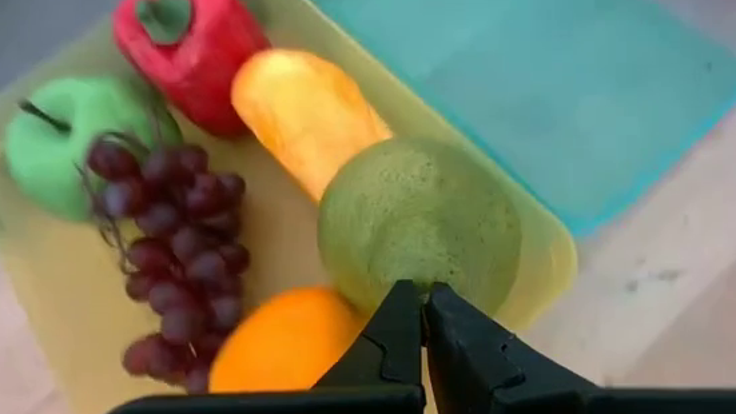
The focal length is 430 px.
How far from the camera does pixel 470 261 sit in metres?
0.122

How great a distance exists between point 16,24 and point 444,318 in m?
0.428

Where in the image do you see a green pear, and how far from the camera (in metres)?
(421, 225), 0.120 metres

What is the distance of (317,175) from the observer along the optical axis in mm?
196

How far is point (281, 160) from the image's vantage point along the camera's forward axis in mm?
210

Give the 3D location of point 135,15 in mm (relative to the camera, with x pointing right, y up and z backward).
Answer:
(-110, 91, -211)

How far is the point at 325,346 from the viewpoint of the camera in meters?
0.152

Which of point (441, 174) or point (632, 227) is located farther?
point (632, 227)

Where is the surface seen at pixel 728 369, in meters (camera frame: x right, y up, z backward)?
(0.162, -0.073, -0.184)

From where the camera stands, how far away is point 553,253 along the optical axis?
0.161 m

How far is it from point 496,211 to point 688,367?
138 millimetres

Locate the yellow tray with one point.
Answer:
(47, 263)

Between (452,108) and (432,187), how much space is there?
0.141 m

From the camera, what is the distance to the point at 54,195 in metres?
0.205

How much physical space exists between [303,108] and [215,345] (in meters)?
0.111

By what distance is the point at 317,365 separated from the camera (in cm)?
14.8

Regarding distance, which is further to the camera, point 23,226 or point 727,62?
point 727,62

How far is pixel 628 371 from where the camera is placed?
19.0 cm

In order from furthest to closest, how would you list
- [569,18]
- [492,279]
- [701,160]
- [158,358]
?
[569,18]
[701,160]
[158,358]
[492,279]
